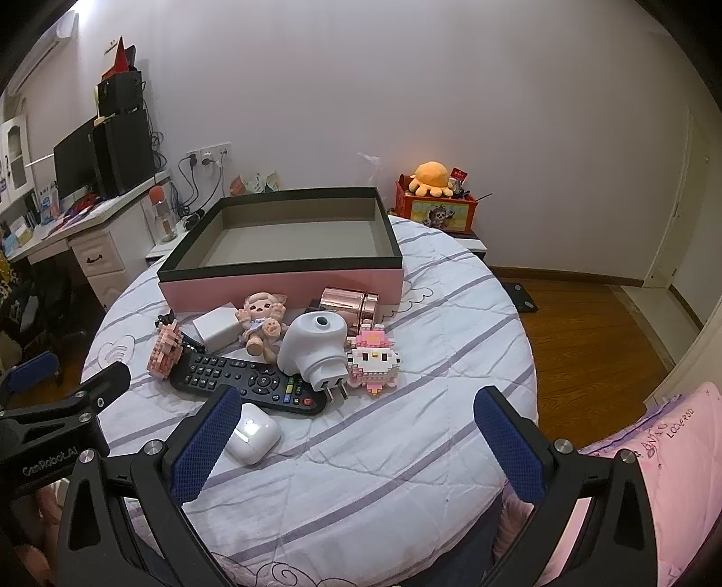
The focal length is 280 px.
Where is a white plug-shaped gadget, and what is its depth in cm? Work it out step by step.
Position in the image: (312, 351)
Edge pixels: (311, 312), (313, 388)
Size in pixels = √((313 - 311)² + (388 - 312)²) = 76 px
Physical size ≈ 5.8 cm
Depth = focal length · physical size / size in pixels = 280 · 5.8 / 76 = 21.4 cm
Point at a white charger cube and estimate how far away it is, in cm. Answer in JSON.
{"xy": [219, 328], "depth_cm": 25.1}
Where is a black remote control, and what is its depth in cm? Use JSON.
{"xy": [261, 384], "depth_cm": 21.7}
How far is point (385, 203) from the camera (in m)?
1.256
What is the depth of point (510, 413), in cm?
8.2
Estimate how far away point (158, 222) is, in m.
0.962
